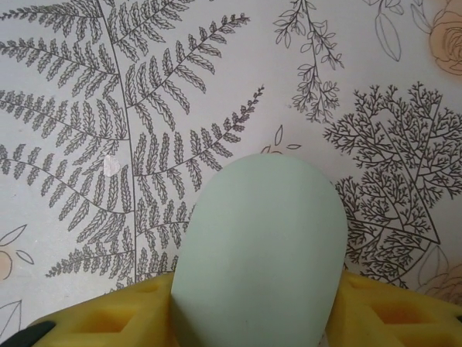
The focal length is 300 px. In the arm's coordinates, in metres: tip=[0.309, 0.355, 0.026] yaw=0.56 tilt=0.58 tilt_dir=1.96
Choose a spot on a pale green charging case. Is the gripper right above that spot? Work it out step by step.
Pale green charging case: at (263, 242)
Where the gripper would land: (253, 286)
Offset right in the image ≈ 0.001 m
Offset up in the image ≈ 0.015 m
Image right, in the arm's axes = (cos(yaw), sin(yaw)) = (cos(0.56), sin(0.56)) = (0.847, 0.531)
Image up, in the arm's axes = (-sin(yaw), cos(yaw)) = (-0.531, 0.847)
Move = offset right · image right + offset up · image up = 0.001 · (0.847, 0.531) + 0.015 · (-0.531, 0.847) = (-0.007, 0.013) m
New position = tip + move = (0.309, 0.355) + (-0.007, 0.013) = (0.302, 0.368) m
Distance to move = √((-0.007)² + 0.013²) = 0.015 m
Lined up (within 0.02 m)? 0.015 < 0.02, so yes
